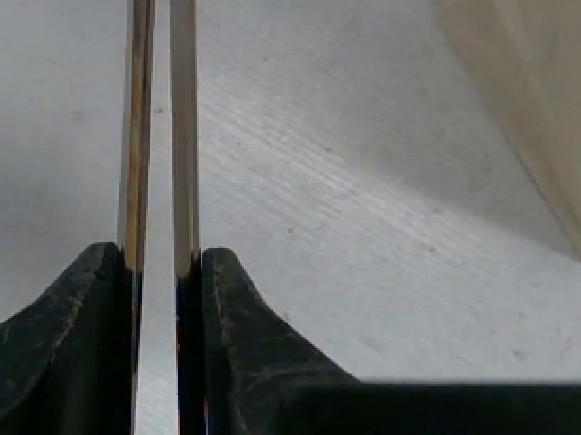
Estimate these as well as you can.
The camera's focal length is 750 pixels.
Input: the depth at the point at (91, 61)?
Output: The depth of the point at (91, 61) is 27.6 cm.
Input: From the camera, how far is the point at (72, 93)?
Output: The estimated depth of the point at (72, 93) from the camera is 27.6 cm.
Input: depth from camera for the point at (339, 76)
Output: The distance from the camera to the point at (339, 76) comes out to 29.5 cm.
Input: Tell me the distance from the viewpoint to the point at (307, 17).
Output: The photo places the point at (307, 17) at a depth of 29.1 cm.
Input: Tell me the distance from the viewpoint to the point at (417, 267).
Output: The camera sees the point at (417, 267) at a depth of 30.5 cm.
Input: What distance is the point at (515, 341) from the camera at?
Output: The point at (515, 341) sits 31.5 cm from the camera.
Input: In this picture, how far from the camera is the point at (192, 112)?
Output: The depth at the point at (192, 112) is 28.5 cm.
